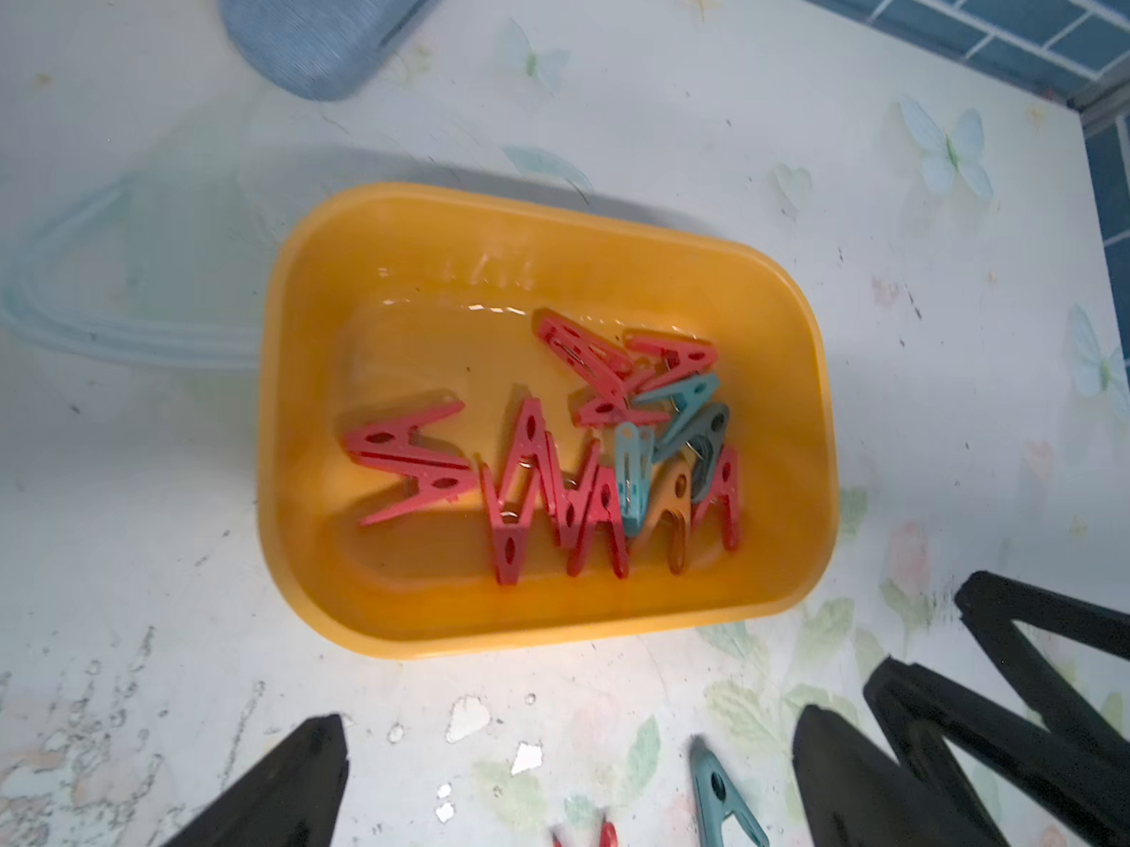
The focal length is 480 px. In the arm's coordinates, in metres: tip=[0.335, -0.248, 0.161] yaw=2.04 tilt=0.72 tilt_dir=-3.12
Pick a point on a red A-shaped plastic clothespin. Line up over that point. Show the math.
Red A-shaped plastic clothespin: pixel (381, 445)
Where the gripper would land: (488, 634)
Error right in the picture ≈ -0.039 m
Error up in the picture ≈ 0.070 m
Picture right, in the arm's axes = (cos(yaw), sin(yaw)) = (cos(2.04), sin(2.04)) = (-0.452, 0.892)
Picture up, in the arm's axes = (-sin(yaw), cos(yaw)) = (-0.892, -0.452)
Move = error right × picture right + error up × picture up = -0.039 × (-0.452, 0.892) + 0.070 × (-0.892, -0.452) = (-0.045, -0.066) m
New position = tip + move = (0.335, -0.248) + (-0.045, -0.066) = (0.290, -0.314) m
Distance to move = √((-0.045)² + (-0.066)²) = 0.080 m
Lined up before moving (within 0.02 m)? 0.080 ≥ 0.02, so no
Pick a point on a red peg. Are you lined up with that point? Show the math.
Red peg: pixel (510, 532)
Where the gripper would land: (488, 634)
Error right in the picture ≈ 0.020 m
Error up in the picture ≈ 0.033 m
Picture right, in the arm's axes = (cos(yaw), sin(yaw)) = (cos(2.04), sin(2.04)) = (-0.452, 0.892)
Picture up, in the arm's axes = (-sin(yaw), cos(yaw)) = (-0.892, -0.452)
Move = error right × picture right + error up × picture up = 0.020 × (-0.452, 0.892) + 0.033 × (-0.892, -0.452) = (-0.038, 0.003) m
New position = tip + move = (0.335, -0.248) + (-0.038, 0.003) = (0.297, -0.245) m
Distance to move = √((-0.038)² + 0.003²) = 0.038 m
Lined up (within 0.02 m)? 0.038 ≥ 0.02, so no
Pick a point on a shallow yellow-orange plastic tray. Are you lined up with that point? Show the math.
Shallow yellow-orange plastic tray: pixel (414, 275)
Where the gripper would land: (488, 634)
Error right in the picture ≈ -0.030 m
Error up in the picture ≈ 0.147 m
Picture right, in the arm's axes = (cos(yaw), sin(yaw)) = (cos(2.04), sin(2.04)) = (-0.452, 0.892)
Picture up, in the arm's axes = (-sin(yaw), cos(yaw)) = (-0.892, -0.452)
Move = error right × picture right + error up × picture up = -0.030 × (-0.452, 0.892) + 0.147 × (-0.892, -0.452) = (-0.118, -0.093) m
New position = tip + move = (0.335, -0.248) + (-0.118, -0.093) = (0.217, -0.341) m
Distance to move = √((-0.118)² + (-0.093)²) = 0.150 m
Lined up (within 0.02 m)? 0.150 ≥ 0.02, so no
